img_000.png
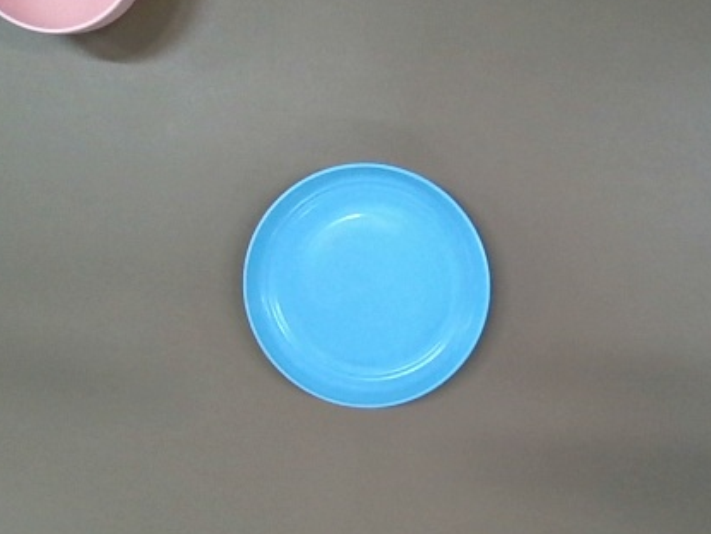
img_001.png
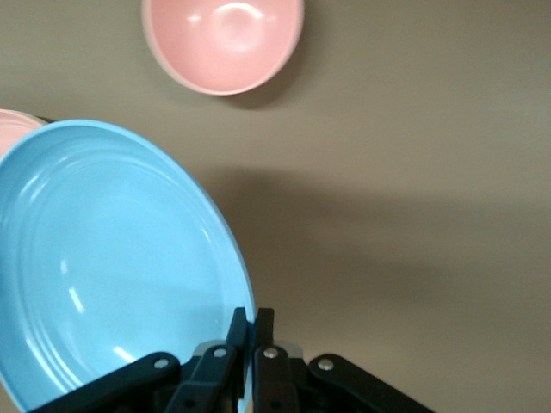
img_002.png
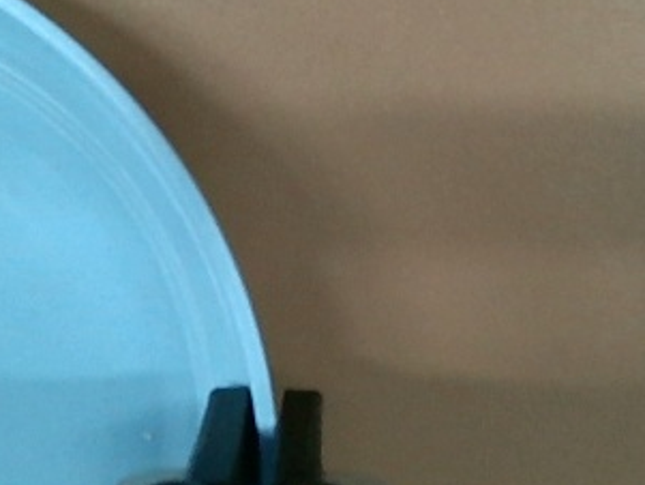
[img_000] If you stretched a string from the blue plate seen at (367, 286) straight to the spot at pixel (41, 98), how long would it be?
About 30.4 cm, straight-line.

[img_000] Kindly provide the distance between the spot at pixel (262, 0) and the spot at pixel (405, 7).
It's about 11.1 cm.

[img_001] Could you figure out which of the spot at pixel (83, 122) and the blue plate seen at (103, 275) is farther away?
Farther: the blue plate seen at (103, 275)

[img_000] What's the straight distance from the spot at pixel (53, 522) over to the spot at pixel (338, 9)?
Approximately 51.6 cm.

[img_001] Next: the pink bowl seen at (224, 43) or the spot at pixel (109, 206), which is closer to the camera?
The nearer one is the spot at pixel (109, 206).

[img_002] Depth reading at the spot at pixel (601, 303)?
18.3 cm.

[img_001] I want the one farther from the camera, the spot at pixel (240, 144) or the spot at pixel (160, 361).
The spot at pixel (240, 144), by depth.

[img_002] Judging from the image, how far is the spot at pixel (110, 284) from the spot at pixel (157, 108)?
Just about 3.8 cm.

